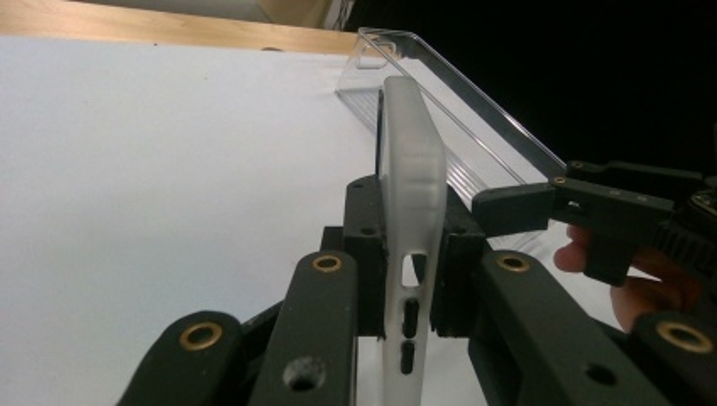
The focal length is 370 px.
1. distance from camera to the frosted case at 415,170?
About 7.9 centimetres.
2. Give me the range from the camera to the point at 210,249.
About 22.0 centimetres.
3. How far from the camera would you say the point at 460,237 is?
About 7.9 centimetres.
